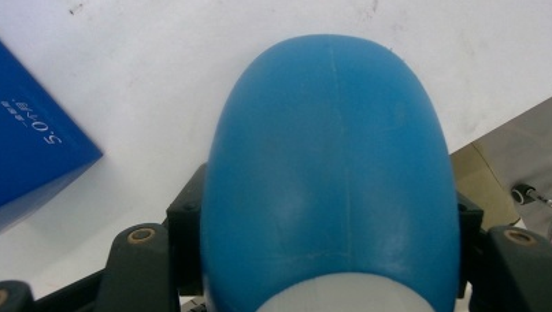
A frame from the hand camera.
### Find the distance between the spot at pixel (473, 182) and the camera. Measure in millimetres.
321

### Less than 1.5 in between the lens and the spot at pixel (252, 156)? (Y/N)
N

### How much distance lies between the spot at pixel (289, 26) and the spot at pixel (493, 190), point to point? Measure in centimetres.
29.8

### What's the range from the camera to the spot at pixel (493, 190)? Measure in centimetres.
32.7

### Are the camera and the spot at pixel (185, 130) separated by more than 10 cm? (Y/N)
Y

